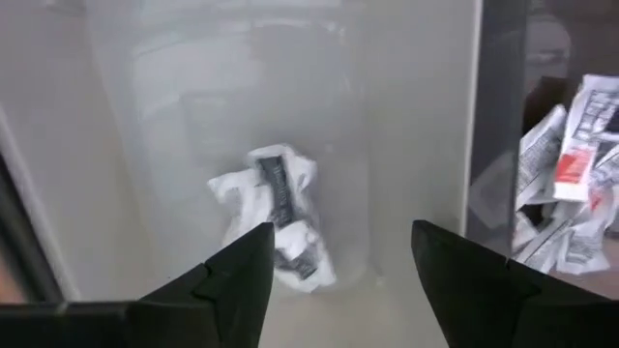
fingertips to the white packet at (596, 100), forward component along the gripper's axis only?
roughly 5.6 centimeters
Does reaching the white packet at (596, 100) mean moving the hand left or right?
right
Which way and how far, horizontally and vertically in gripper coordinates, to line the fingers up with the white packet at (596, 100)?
right: 12.6 centimeters, then up: 3.9 centimeters
